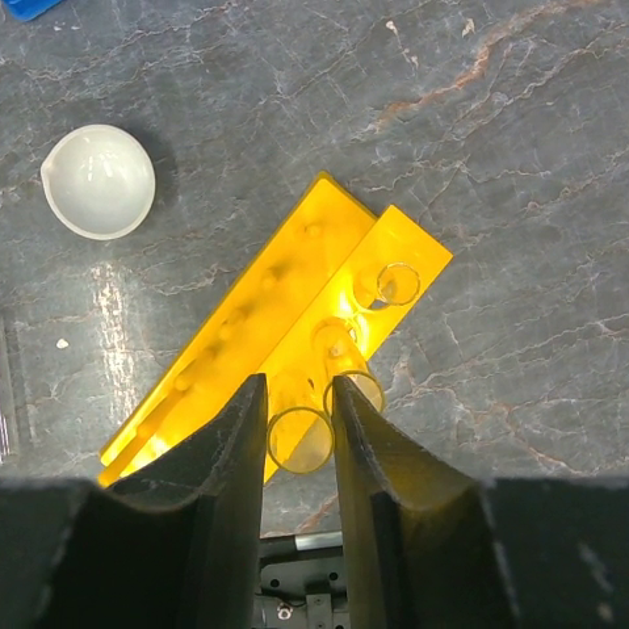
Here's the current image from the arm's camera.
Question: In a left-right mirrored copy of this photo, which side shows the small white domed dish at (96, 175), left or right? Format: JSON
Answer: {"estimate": "right"}

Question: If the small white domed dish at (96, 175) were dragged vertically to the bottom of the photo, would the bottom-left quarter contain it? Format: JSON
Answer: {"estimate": "yes"}

